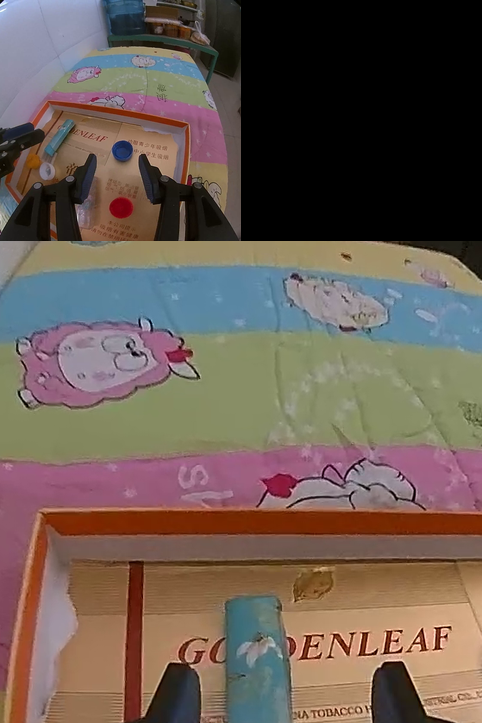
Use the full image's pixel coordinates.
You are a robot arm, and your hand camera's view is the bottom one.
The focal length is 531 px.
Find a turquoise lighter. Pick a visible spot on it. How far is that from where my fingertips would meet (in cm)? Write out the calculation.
Where the fingertips would meet: at (288, 678), depth: about 13.1 cm
Turquoise lighter: at (258, 701), depth: about 17.3 cm
Ahead = object depth - fingertip depth = 17.3 - 13.1 = 4.2 cm
Right of the fingertips: about -1.0 cm
Down from the fingertips: about 2.0 cm
Distance = sqrt(ahead^2 + right^2 + down^2) = sqrt(4.2^2 + (-1.0)^2 + 2.0^2) = 4.8 cm
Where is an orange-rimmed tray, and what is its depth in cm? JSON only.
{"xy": [340, 525], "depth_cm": 22.0}
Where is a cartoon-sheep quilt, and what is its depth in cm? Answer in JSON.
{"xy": [209, 351], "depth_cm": 33.6}
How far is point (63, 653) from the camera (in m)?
0.187
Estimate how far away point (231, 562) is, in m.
0.227
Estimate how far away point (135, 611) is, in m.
0.205
